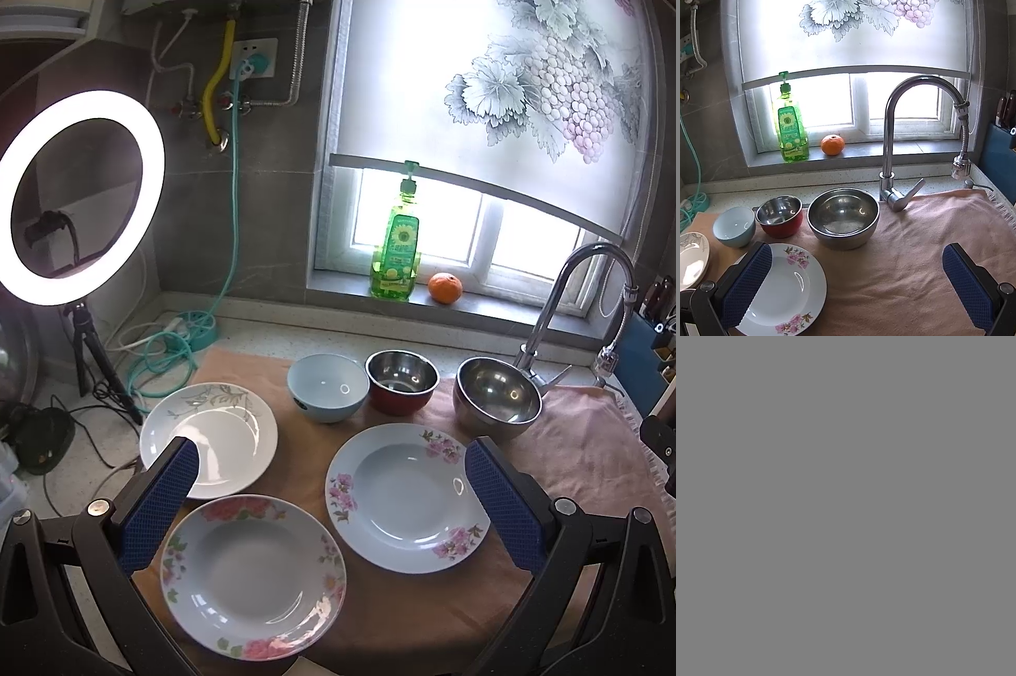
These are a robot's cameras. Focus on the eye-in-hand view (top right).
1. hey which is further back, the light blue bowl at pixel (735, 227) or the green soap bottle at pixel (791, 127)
green soap bottle
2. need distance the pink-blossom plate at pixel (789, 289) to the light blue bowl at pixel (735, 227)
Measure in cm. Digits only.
21.4
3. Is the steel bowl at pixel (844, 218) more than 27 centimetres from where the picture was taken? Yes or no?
yes
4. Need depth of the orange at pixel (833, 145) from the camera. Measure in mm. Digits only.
632
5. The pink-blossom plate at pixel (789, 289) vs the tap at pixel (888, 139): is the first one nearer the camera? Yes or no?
yes
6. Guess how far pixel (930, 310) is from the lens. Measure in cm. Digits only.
25.6
